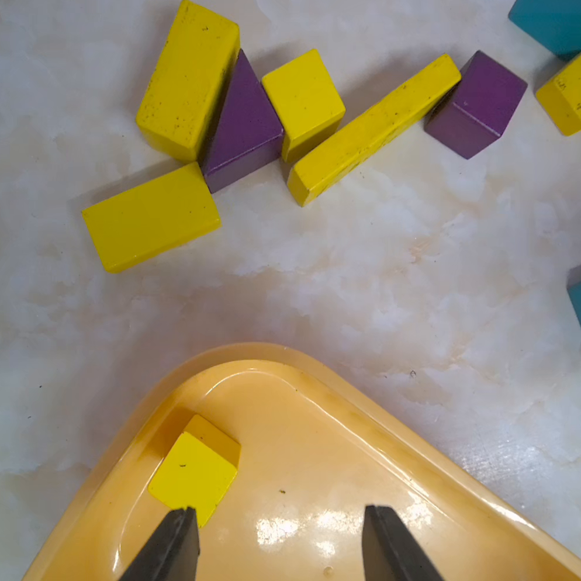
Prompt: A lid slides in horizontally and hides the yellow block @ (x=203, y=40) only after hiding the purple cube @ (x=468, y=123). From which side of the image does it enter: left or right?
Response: Right.

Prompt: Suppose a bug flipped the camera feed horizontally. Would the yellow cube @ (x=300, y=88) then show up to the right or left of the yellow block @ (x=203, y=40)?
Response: Left.

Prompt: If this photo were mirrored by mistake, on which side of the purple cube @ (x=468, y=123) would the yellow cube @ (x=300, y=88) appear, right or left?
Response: Right.

